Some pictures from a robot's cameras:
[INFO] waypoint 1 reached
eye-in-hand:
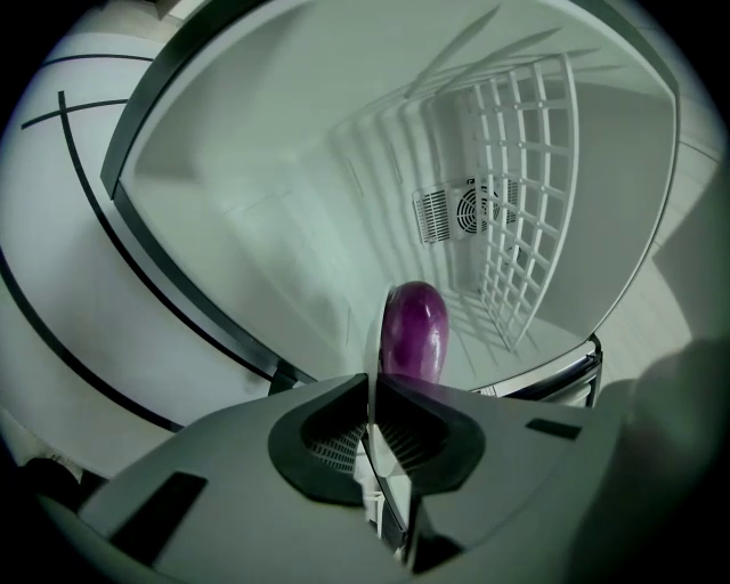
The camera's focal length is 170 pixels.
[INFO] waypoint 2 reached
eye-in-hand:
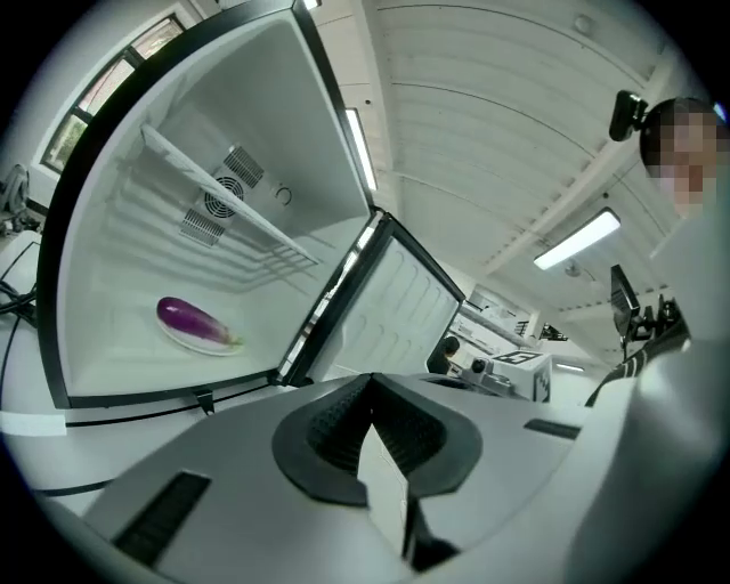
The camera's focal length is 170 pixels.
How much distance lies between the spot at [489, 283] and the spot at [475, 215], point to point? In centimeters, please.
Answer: 192.3
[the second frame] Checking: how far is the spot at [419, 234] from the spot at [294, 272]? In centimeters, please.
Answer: 374.8
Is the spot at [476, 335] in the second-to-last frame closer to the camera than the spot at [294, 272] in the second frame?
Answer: Yes.
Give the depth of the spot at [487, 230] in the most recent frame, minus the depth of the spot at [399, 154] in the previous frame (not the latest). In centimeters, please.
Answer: 212.1
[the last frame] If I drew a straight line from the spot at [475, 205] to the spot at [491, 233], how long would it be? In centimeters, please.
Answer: 58.4
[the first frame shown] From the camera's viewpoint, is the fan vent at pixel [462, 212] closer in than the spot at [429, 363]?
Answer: No.
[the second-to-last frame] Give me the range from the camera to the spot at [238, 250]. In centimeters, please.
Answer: 10.6
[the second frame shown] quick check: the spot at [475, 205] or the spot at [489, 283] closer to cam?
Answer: spot at [475, 205]
